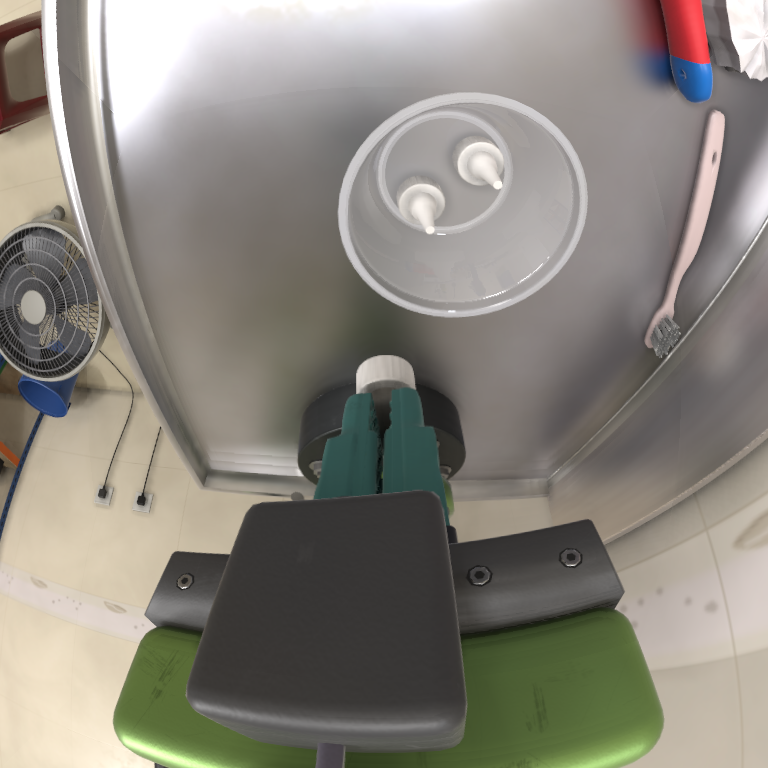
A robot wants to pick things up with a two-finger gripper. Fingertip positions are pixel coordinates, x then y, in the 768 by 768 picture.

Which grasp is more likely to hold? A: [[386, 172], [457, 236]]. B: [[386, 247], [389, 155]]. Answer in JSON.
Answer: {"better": "A", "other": "slips"}

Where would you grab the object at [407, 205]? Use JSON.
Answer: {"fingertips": [[386, 213], [458, 194]]}

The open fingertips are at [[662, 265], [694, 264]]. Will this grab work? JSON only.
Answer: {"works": true}

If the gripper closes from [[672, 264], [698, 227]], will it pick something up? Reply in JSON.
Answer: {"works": false, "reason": "too_narrow"}

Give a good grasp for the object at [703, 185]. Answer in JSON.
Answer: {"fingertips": [[668, 247], [701, 246]]}

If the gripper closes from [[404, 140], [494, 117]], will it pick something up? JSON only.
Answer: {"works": false, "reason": "misses"}

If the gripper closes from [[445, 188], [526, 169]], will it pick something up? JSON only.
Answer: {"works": true}

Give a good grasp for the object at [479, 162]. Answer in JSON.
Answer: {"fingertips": [[447, 188], [511, 141]]}

